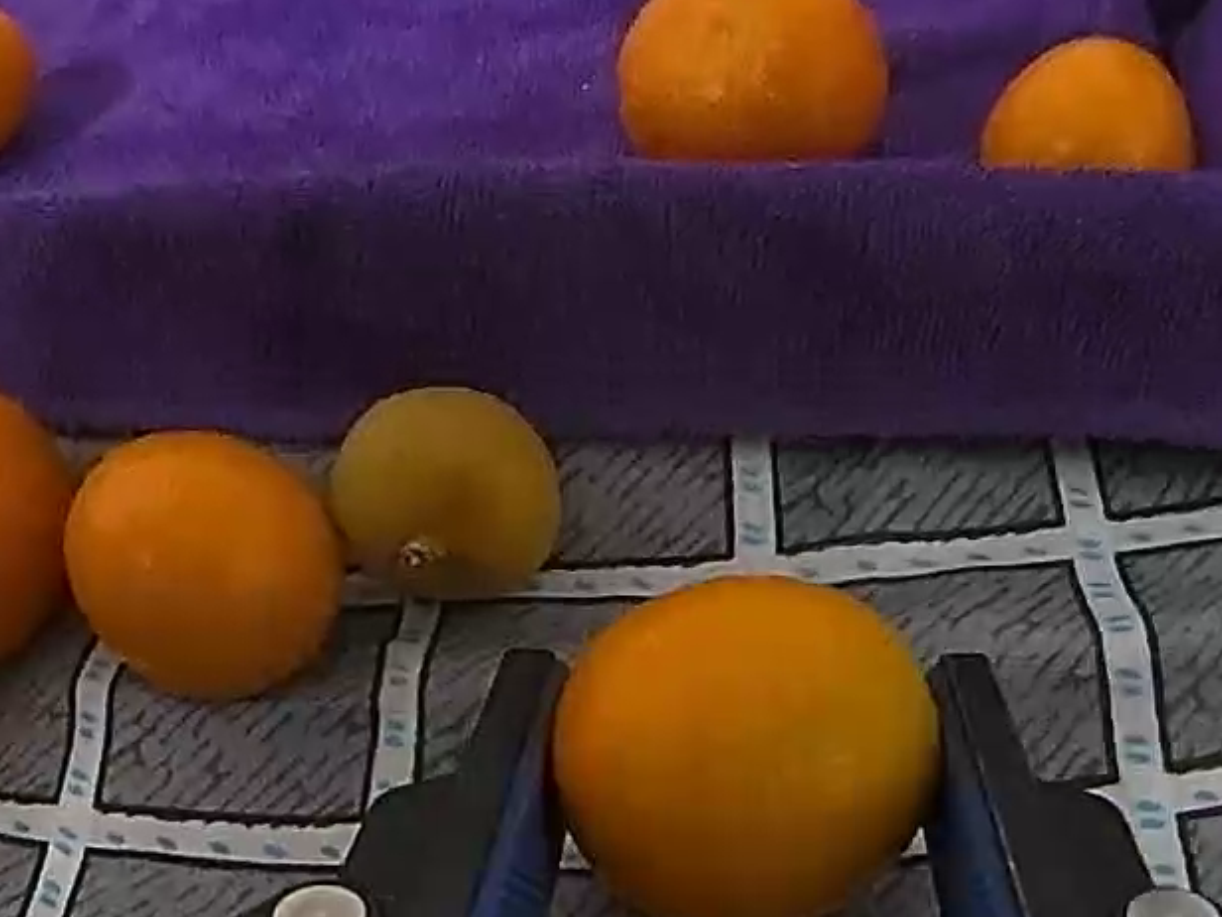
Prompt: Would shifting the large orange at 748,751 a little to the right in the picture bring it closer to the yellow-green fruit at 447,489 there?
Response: no

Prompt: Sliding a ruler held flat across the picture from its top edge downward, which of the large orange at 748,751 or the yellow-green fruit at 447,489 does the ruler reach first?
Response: the yellow-green fruit

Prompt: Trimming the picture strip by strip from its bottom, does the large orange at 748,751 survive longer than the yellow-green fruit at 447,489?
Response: no

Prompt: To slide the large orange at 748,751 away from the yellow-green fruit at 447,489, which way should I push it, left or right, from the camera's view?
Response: right

